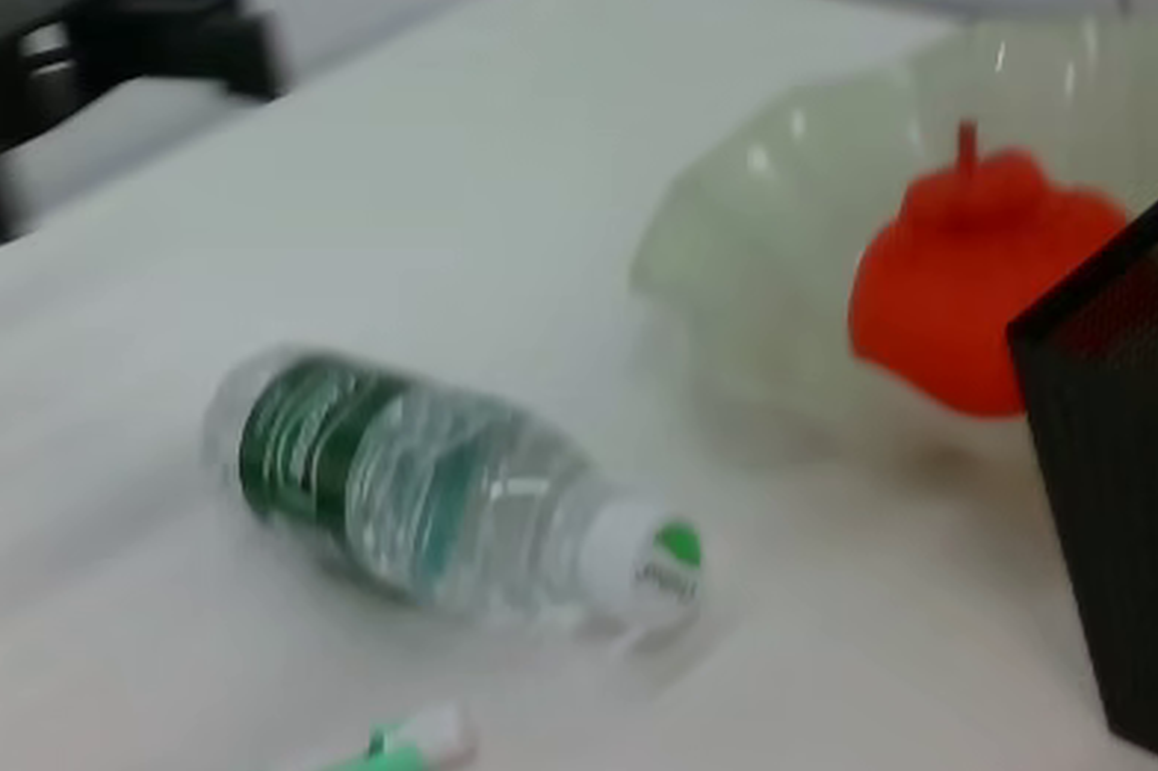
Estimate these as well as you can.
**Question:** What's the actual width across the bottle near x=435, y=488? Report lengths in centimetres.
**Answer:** 6.0

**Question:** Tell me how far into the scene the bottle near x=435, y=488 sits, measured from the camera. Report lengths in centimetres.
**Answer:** 49.2

